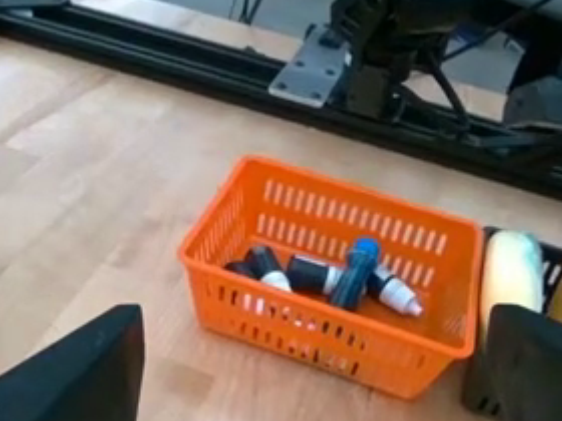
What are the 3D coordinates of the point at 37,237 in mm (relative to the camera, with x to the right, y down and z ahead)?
(-154, 17, 404)

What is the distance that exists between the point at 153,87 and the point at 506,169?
1.022 feet

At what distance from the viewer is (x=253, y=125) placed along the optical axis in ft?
1.823

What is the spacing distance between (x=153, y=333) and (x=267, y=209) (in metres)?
0.112

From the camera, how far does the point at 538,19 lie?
2.433 feet

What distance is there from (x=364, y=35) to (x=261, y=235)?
0.194 m

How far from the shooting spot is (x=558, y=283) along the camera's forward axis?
37.5cm

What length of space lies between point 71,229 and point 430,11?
0.297m

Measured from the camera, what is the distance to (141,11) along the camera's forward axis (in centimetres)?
70.3

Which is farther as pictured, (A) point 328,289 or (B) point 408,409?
(A) point 328,289

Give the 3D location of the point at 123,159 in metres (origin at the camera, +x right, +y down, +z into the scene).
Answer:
(-0.119, -0.038, 0.485)

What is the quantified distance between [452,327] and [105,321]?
281 millimetres

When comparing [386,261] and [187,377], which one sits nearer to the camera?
[187,377]

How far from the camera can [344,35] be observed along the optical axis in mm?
537

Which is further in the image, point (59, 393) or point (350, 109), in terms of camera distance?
point (350, 109)

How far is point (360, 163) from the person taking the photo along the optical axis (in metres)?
0.536

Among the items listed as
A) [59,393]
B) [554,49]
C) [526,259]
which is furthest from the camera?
[554,49]

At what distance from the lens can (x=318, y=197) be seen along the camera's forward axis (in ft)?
1.348

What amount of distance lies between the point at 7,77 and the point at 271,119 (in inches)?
9.17

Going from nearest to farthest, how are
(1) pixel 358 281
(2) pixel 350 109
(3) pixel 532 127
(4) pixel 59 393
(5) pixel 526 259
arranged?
(4) pixel 59 393 → (3) pixel 532 127 → (5) pixel 526 259 → (1) pixel 358 281 → (2) pixel 350 109

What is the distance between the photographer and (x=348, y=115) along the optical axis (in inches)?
22.00

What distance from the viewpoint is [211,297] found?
34.4 cm

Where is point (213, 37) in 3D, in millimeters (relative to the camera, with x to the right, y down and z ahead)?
(-71, -181, 677)
